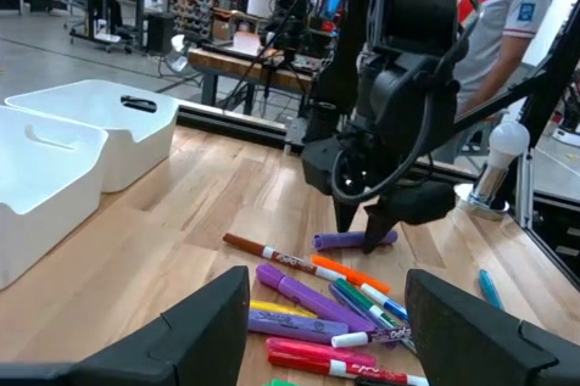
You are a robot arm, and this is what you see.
For the red marker located at (334, 368) versus the purple marker located at (288, 285) in the camera frame, the vertical direction is down.
The gripper lines up with the purple marker located at (288, 285) by moving to the left.
